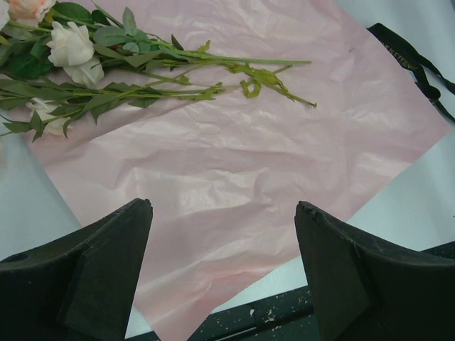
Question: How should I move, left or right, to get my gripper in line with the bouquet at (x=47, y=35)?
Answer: Left

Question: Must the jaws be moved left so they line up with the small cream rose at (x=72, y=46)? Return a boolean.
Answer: True

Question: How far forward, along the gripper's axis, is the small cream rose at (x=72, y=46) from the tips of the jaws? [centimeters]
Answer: 18.0 cm

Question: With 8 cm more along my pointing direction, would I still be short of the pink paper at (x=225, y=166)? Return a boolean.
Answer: True

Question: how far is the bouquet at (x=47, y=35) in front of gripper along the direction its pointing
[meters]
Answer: 0.207 m

